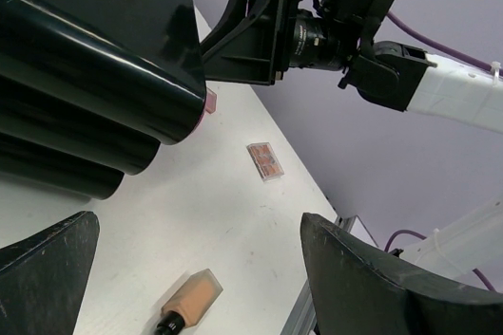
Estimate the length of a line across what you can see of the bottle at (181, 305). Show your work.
Actual span ≈ 4.0 cm
Opposite edges: (171, 296), (199, 321)
Apparent span = √((199 - 171)² + (321 - 296)²) = 38 px
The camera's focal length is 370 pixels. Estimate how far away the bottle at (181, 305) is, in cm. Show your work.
Depth = focal length × actual span / apparent span = 370 × 4.0 / 38 = 38.9 cm
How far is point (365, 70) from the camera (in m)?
0.394
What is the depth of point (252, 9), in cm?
35.3
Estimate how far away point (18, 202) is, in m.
0.345
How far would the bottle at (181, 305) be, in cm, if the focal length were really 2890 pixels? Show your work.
Depth = focal length × actual span / apparent span = 2890 × 4.0 / 38 = 304.2 cm
